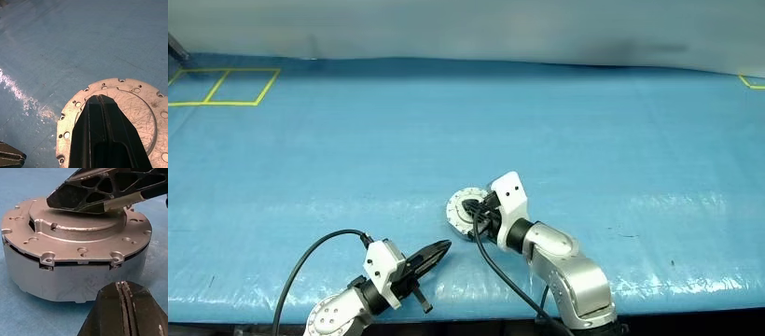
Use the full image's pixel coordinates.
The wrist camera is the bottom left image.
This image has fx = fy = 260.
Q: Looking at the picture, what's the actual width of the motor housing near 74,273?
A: About 5.0 centimetres across.
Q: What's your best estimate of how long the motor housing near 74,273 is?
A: 8.1 centimetres.
